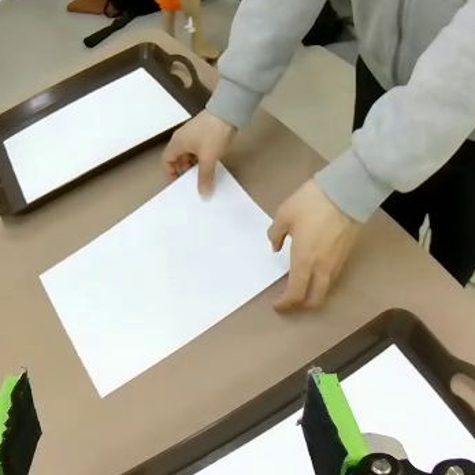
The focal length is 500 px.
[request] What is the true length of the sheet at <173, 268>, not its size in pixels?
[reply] 29.5 cm
